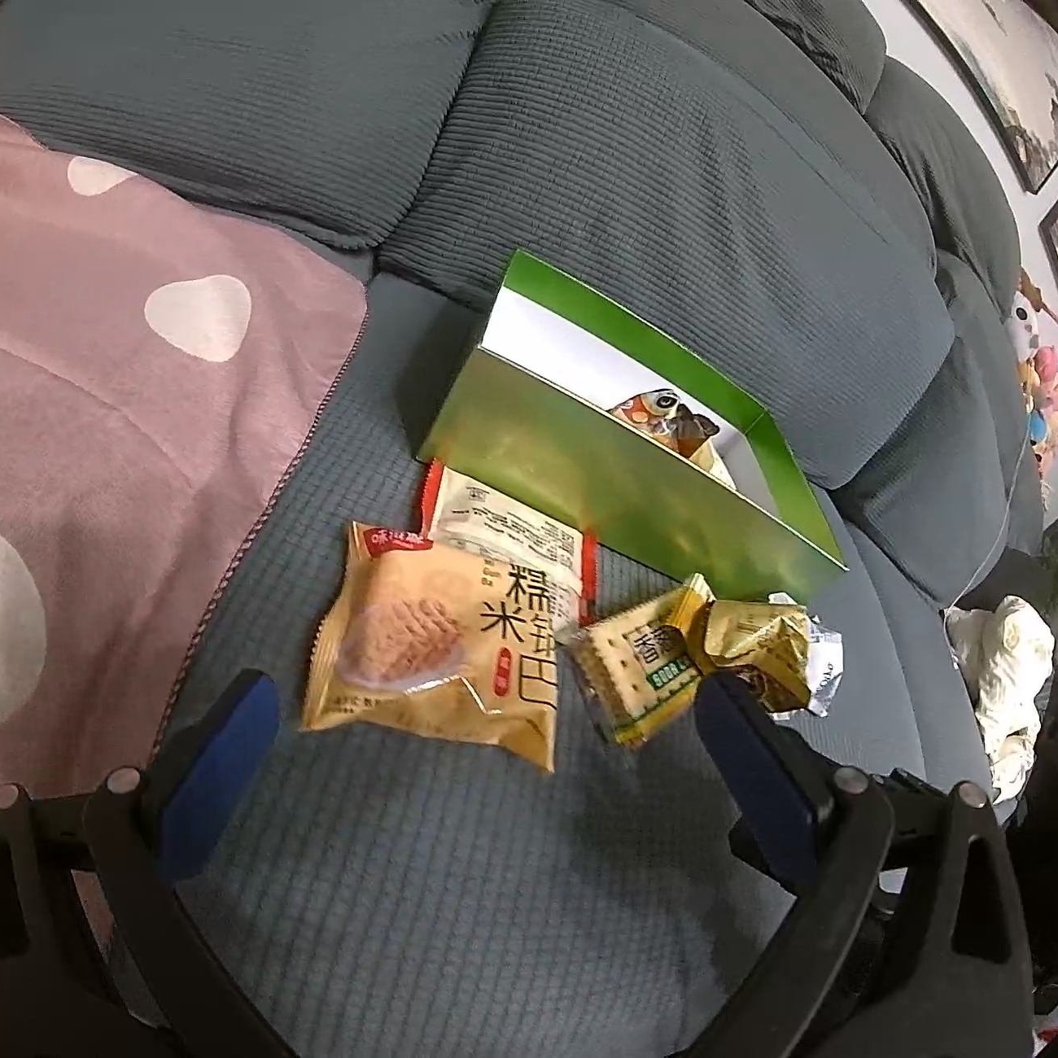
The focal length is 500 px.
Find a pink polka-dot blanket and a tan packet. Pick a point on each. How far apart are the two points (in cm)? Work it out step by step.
Pink polka-dot blanket: pixel (86, 376), depth: about 16.1 cm
Tan packet: pixel (435, 640), depth: about 15.8 cm
Gap across the image: about 19.5 cm
Depth gap = 16.1 - 15.8 = 0.3 cm
Straight-line distance = sqrt(gap across the image^2 + depth gap^2) = sqrt(19.5^2 + 0.3^2) = 19.5 cm
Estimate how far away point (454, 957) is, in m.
0.117
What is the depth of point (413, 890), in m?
0.128
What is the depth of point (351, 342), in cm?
29.6
